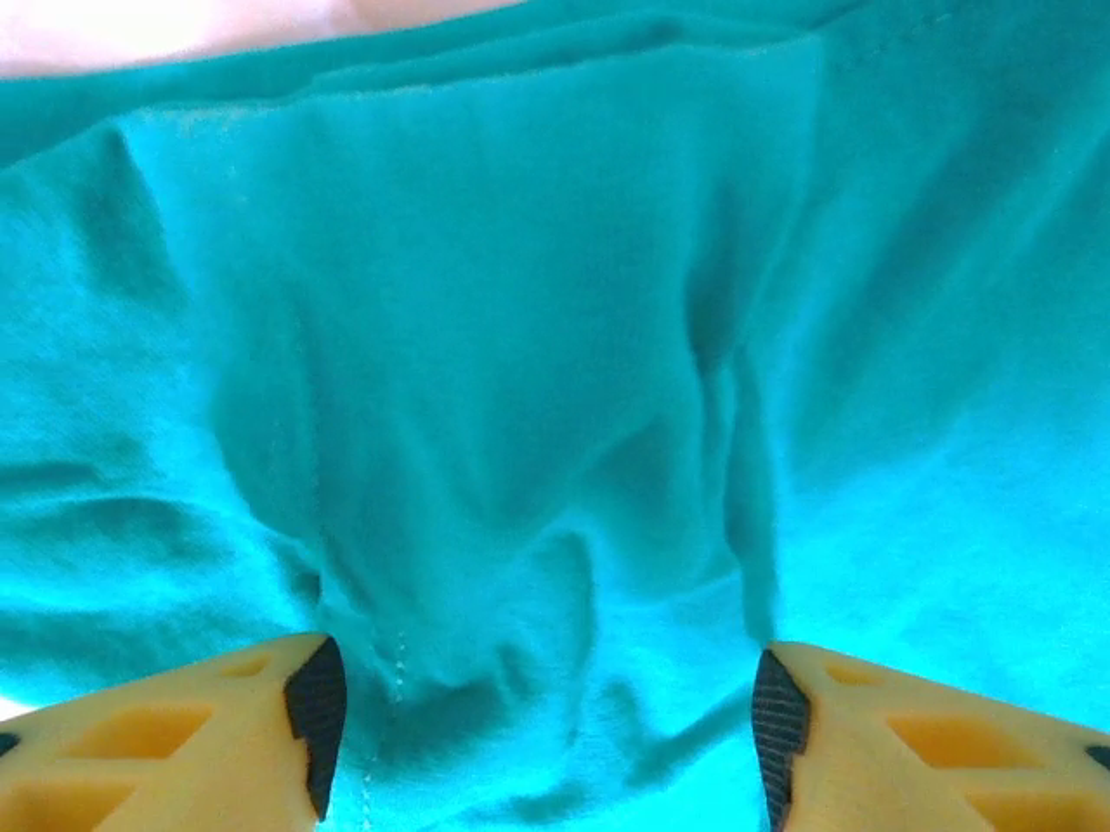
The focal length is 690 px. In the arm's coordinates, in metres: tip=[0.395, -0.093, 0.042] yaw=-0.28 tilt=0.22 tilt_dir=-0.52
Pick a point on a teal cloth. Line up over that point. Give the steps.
Teal cloth: at (564, 354)
Spot straight below the gripper: (526, 583)
Gap right in the picture ≈ 0.005 m
Gap up in the picture ≈ 0.039 m
Picture right, in the arm's axes = (cos(yaw), sin(yaw)) = (cos(-0.28), sin(-0.28)) = (0.961, -0.276)
Picture up, in the arm's axes = (-sin(yaw), cos(yaw)) = (0.276, 0.961)
Move = gap right × picture right + gap up × picture up = 0.005 × (0.961, -0.276) + 0.039 × (0.276, 0.961) = (0.016, 0.036) m
Goal = tip + move = (0.395, -0.093) + (0.016, 0.036) = (0.411, -0.057) m
Distance to move = √(0.016² + 0.036²) = 0.039 m
Lined up before the move (within 0.02 m)? 0.039 ≥ 0.02, so no
